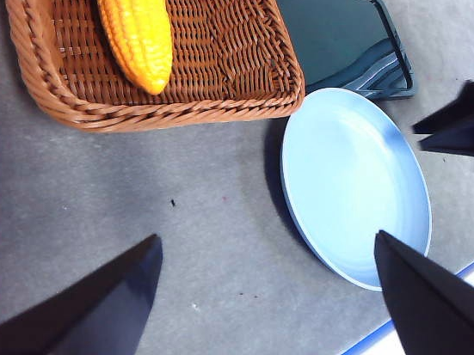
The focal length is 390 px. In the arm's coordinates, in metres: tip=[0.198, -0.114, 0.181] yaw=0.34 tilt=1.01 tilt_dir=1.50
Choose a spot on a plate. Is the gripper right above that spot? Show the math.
Plate: pixel (359, 175)
Going straight down, the gripper lands at: (127, 312)
Error right in the image ≈ 0.217 m
Error up in the image ≈ 0.150 m
Image right, in the arm's axes = (cos(yaw), sin(yaw)) = (cos(0.34), sin(0.34)) = (0.943, 0.333)
Image up, in the arm's axes = (-sin(yaw), cos(yaw)) = (-0.333, 0.943)
Move = error right · image right + error up · image up = 0.217 · (0.943, 0.333) + 0.150 · (-0.333, 0.943) = (0.155, 0.214) m
New position = tip + move = (0.198, -0.114) + (0.155, 0.214) = (0.353, 0.100) m
Distance to move = √(0.155² + 0.214²) = 0.264 m
Lined up (within 0.02 m)? 0.264 ≥ 0.02, so no
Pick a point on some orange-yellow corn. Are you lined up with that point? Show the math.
Orange-yellow corn: pixel (135, 15)
Going straight down, the gripper lands at: (127, 312)
Error right in the image ≈ -0.044 m (measured in the arm's xy plane; from this camera angle, the point appears right of the landing spot)
Error up in the image ≈ 0.173 m
Image right, in the arm's axes = (cos(yaw), sin(yaw)) = (cos(0.34), sin(0.34)) = (0.943, 0.333)
Image up, in the arm's axes = (-sin(yaw), cos(yaw)) = (-0.333, 0.943)
Move = error right · image right + error up · image up = -0.044 · (0.943, 0.333) + 0.173 · (-0.333, 0.943) = (-0.099, 0.148) m
New position = tip + move = (0.198, -0.114) + (-0.099, 0.148) = (0.099, 0.034) m
Distance to move = √((-0.099)² + 0.148²) = 0.178 m
Lined up (within 0.02 m)? 0.178 ≥ 0.02, so no
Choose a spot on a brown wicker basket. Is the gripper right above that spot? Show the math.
Brown wicker basket: pixel (203, 70)
Going straight down, the gripper lands at: (127, 312)
Error right in the image ≈ 0.023 m
Error up in the image ≈ 0.192 m
Image right, in the arm's axes = (cos(yaw), sin(yaw)) = (cos(0.34), sin(0.34)) = (0.943, 0.333)
Image up, in the arm's axes = (-sin(yaw), cos(yaw)) = (-0.333, 0.943)
Move = error right · image right + error up · image up = 0.023 · (0.943, 0.333) + 0.192 · (-0.333, 0.943) = (-0.042, 0.189) m
New position = tip + move = (0.198, -0.114) + (-0.042, 0.189) = (0.156, 0.075) m
Distance to move = √((-0.042)² + 0.189²) = 0.194 m
Lined up (within 0.02 m)? 0.194 ≥ 0.02, so no
